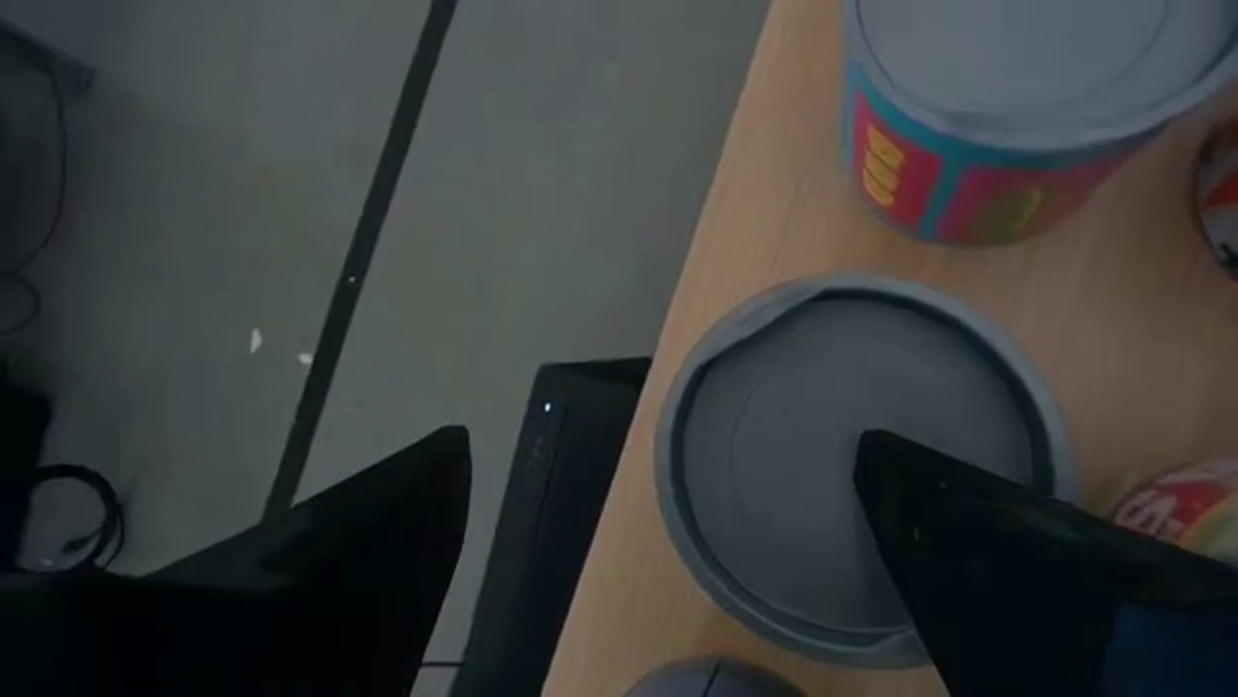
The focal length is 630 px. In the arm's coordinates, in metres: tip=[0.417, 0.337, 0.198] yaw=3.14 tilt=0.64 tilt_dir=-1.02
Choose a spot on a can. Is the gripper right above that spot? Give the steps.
Can: pixel (1008, 95)
Going straight down, the gripper lands at: (680, 464)
Offset right in the image ≈ 0.055 m
Offset up in the image ≈ 0.055 m
Image right, in the arm's axes = (cos(yaw), sin(yaw)) = (cos(3.14), sin(3.14)) = (-1.000, 0.002)
Image up, in the arm's axes = (-sin(yaw), cos(yaw)) = (-0.002, -1.000)
Move = offset right * image right + offset up * image up = 0.055 * (-1.000, 0.002) + 0.055 * (-0.002, -1.000) = (-0.055, -0.055) m
New position = tip + move = (0.417, 0.337) + (-0.055, -0.055) = (0.362, 0.282) m
Distance to move = sqrt((-0.055)^2 + (-0.055)^2) = 0.078 m
Lined up (within 0.02 m)? 0.078 >= 0.02, so no
